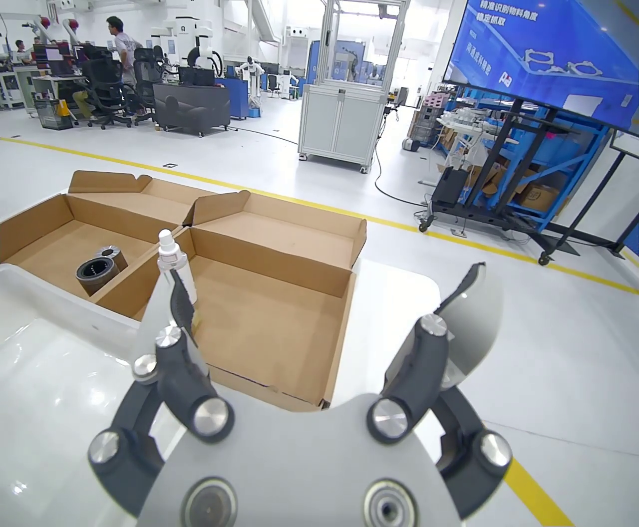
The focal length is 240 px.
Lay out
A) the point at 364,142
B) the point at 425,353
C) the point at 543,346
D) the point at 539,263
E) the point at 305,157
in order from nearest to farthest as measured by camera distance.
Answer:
the point at 425,353
the point at 543,346
the point at 539,263
the point at 364,142
the point at 305,157

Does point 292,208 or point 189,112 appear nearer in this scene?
point 292,208

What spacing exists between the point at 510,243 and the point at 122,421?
8.093 feet

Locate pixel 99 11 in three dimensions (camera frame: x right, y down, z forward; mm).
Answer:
(-4226, -4864, 4203)

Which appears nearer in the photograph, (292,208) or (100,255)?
(100,255)

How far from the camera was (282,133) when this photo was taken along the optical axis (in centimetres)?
399.9

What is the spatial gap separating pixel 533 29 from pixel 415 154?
250.0cm

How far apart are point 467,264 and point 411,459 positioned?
182.6cm

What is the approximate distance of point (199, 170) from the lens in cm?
236.6

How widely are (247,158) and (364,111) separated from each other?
4.556ft

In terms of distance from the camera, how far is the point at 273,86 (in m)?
5.808

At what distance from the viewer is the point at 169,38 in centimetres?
353.8

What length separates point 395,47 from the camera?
1.940 m

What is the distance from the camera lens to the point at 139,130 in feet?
10.866

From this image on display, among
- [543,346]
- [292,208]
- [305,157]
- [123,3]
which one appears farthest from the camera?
[123,3]

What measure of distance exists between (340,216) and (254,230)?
0.745 feet

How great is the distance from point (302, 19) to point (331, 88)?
414.8 centimetres

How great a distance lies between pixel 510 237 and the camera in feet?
6.414

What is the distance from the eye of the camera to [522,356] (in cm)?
102.8

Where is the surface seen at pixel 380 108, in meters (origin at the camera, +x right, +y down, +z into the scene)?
(0.689, -1.415, 2.279)

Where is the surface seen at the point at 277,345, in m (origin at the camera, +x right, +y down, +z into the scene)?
(-0.049, 0.137, 0.354)

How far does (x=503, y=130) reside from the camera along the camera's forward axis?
5.189ft

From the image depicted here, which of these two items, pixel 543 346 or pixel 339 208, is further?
pixel 339 208
